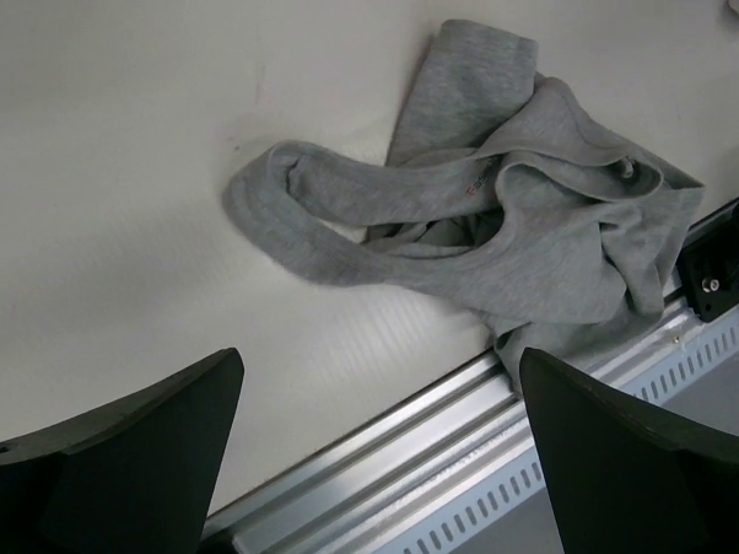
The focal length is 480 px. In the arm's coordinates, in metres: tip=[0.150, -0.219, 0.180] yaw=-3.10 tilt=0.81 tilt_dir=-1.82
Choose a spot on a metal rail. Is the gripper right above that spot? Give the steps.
Metal rail: pixel (480, 467)
Where the gripper would land: (307, 297)
Offset right in the image ≈ 0.130 m
Offset up in the image ≈ -0.137 m
Image right, in the arm's axes = (cos(yaw), sin(yaw)) = (cos(-3.10), sin(-3.10)) = (-0.999, -0.042)
Image up, in the arm's axes = (-sin(yaw), cos(yaw)) = (0.042, -0.999)
Move = offset right × image right + offset up × image up = 0.130 × (-0.999, -0.042) + (-0.137) × (0.042, -0.999) = (-0.136, 0.131) m
Goal = tip + move = (0.150, -0.219) + (-0.136, 0.131) = (0.014, -0.088) m
Length of the move = √((-0.136)² + 0.131²) = 0.189 m
Lined up (within 0.02 m)? 0.189 ≥ 0.02, so no
